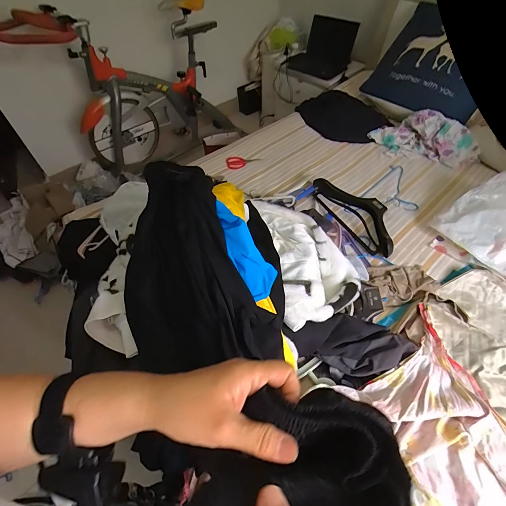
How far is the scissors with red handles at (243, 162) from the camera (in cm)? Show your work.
Edges: (225, 161), (260, 161)
Actual size: about 16.3 cm
Apparent size = 260 - 225 = 35 px
Focal length: about 290 px
Distance from the camera = focal length * actual size / apparent size = 290 * 16.3 / 35 = 135.1 cm
